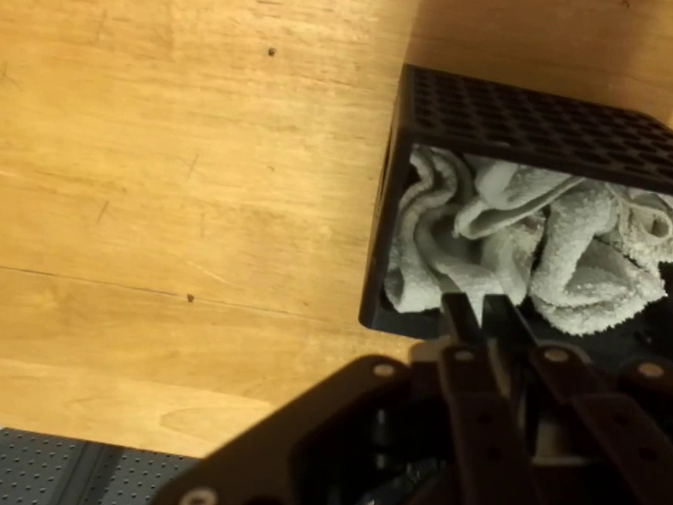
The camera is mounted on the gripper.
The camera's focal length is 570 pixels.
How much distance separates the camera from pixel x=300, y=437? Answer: 3.9 in.
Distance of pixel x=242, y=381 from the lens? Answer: 16.3 in.
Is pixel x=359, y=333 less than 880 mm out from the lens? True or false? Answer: True.
